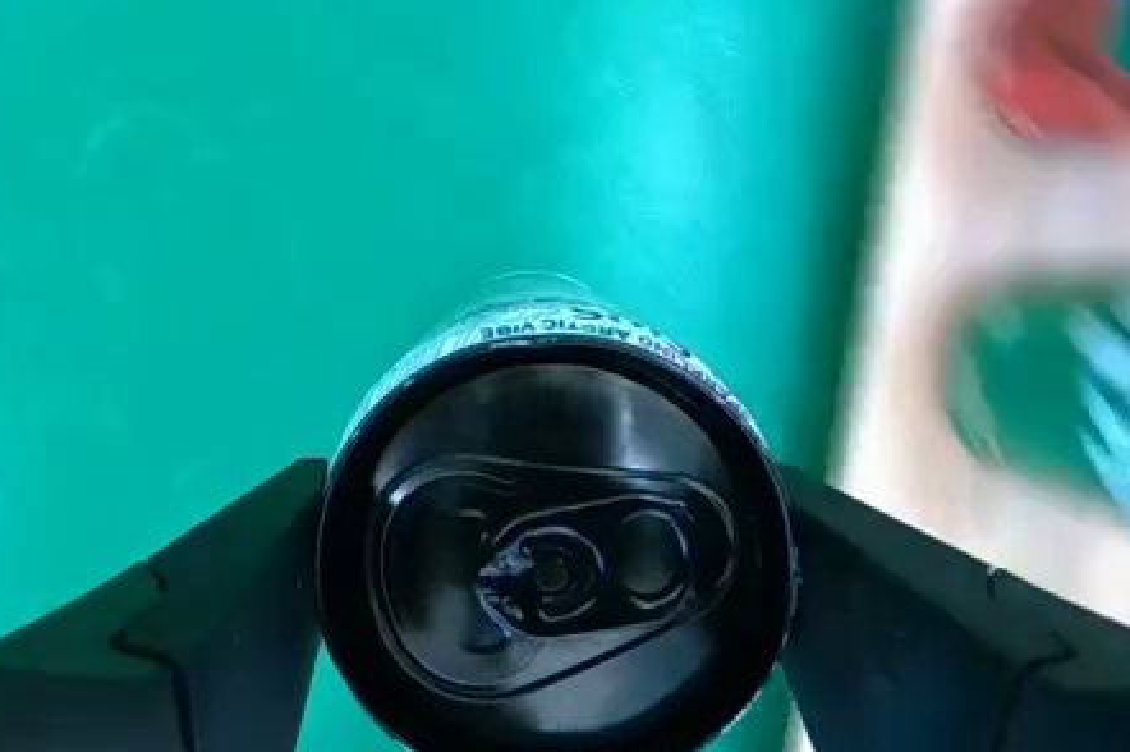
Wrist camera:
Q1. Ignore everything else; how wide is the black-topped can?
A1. It's about 0.053 m across.

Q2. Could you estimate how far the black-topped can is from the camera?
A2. About 0.090 m from the camera.

